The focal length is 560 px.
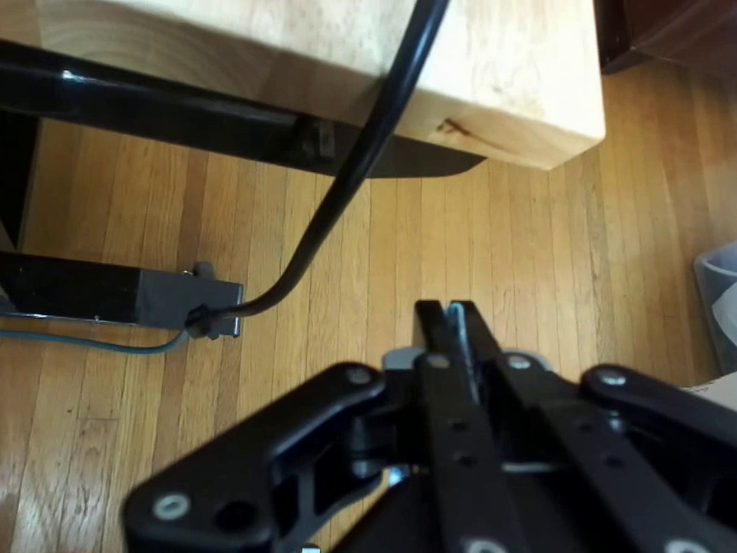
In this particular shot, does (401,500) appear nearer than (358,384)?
Yes

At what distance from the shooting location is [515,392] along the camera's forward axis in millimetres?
121

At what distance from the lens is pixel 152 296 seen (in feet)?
2.455

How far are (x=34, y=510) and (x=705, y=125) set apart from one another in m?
1.648

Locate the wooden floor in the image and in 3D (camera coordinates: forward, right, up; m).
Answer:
(306,330), at (0.889, -0.099, -0.086)

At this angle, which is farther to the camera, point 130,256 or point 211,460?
point 130,256

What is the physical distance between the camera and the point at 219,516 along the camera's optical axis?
0.275ft

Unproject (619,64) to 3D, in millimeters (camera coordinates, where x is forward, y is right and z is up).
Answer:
(1290, 560, 475)

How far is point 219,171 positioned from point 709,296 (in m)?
1.096

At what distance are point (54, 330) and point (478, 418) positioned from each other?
770 mm

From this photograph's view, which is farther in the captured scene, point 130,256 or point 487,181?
point 487,181

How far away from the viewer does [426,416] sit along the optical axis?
0.103m

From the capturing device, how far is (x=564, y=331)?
43.85 inches

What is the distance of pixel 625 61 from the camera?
1277 millimetres

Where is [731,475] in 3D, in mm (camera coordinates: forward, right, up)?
(103, 64, -35)

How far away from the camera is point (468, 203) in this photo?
1.091m

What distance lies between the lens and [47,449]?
700 mm
